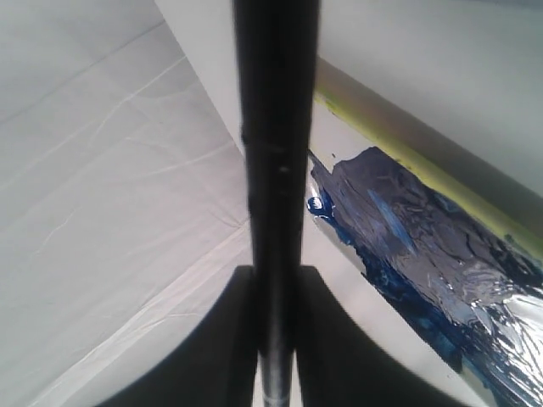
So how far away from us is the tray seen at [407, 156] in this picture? Approx. 14.6 centimeters.
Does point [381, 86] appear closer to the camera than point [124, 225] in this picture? Yes.
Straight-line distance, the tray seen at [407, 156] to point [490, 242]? Approx. 4.3 centimeters.
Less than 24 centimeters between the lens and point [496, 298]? Yes.
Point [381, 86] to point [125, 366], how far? Approx. 83.3 centimeters.
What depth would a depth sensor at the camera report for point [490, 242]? Approx. 14.9 centimeters.
